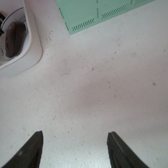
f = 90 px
Report the horizontal and vertical correction that brings the gripper in line with the mice at 14,39. Report lengths in cm.
Answer:
16.6 cm left, 7.6 cm up
How far is the storage box at 32,58 laterally from where the fingertips are, in cm?
Answer:
12.1 cm left
Along the gripper's axis, how far is the storage box at 32,58 ahead of the jaws, in cm?
Answer:
19.0 cm
Along the line the hand is pointing, how far ahead of the fingertips does the mice at 14,39 lie, in cm?
Answer:
20.3 cm
